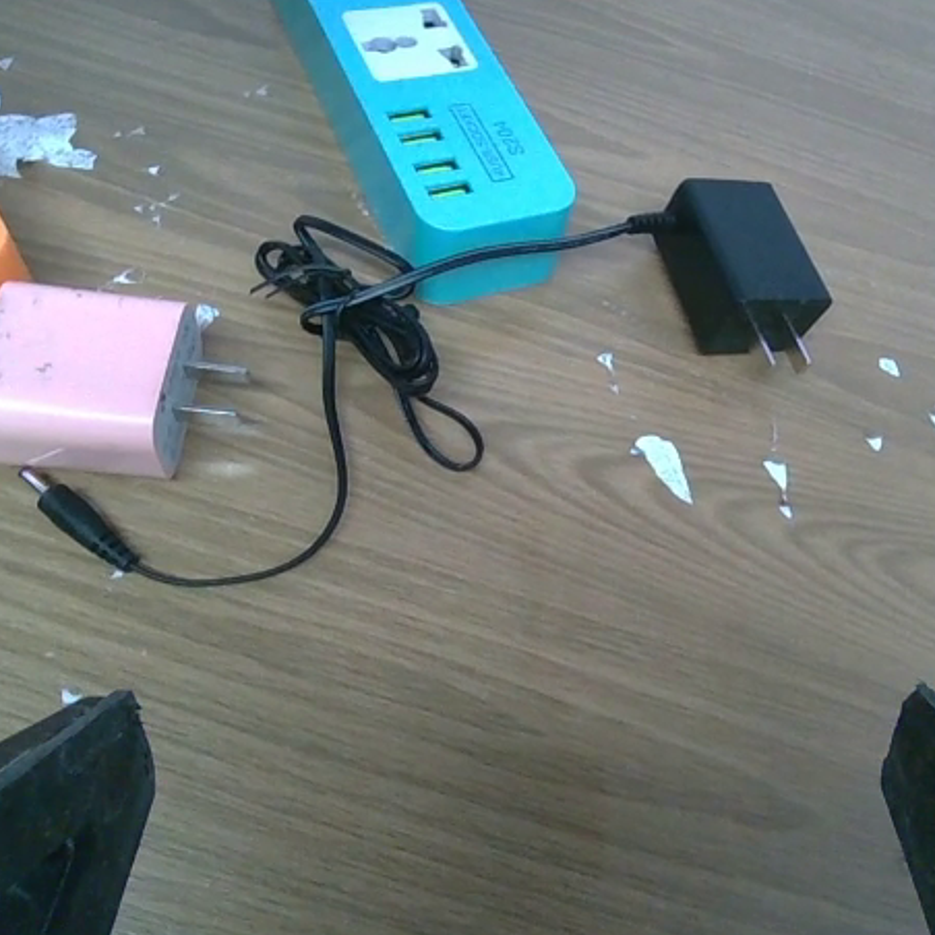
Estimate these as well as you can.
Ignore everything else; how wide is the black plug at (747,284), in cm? 3.9 centimetres
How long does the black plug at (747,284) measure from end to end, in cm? 5.6 centimetres
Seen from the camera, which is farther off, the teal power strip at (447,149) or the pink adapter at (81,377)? The teal power strip
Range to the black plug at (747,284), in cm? 23.0 centimetres
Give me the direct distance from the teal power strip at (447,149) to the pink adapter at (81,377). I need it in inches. 4.6 inches
